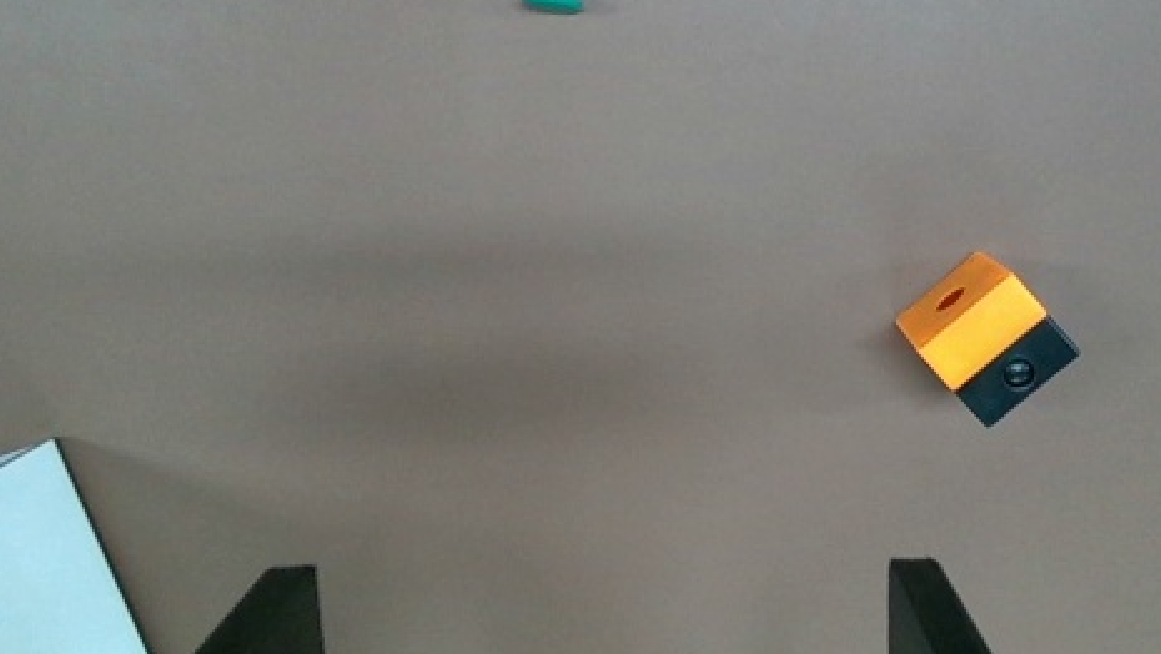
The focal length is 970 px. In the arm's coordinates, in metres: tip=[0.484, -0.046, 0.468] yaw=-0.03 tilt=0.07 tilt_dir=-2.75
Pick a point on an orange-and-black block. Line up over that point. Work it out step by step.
Orange-and-black block: pixel (982, 333)
Going straight down, the gripper lands at: (693, 211)
Gap right in the image ~ 0.170 m
Gap up in the image ~ -0.063 m
Image right, in the arm's axes = (cos(yaw), sin(yaw)) = (cos(-0.03), sin(-0.03)) = (1.000, -0.030)
Image up, in the arm's axes = (-sin(yaw), cos(yaw)) = (0.030, 1.000)
Move = gap right * image right + gap up * image up = 0.170 * (1.000, -0.030) + (-0.063) * (0.030, 1.000) = (0.168, -0.068) m
Target = tip + move = (0.484, -0.046) + (0.168, -0.068) = (0.652, -0.114) m
Distance to move = sqrt(0.168**2 + (-0.068)**2) = 0.181 m
Lined up before moving (within 0.02 m)? 0.181 >= 0.02, so no
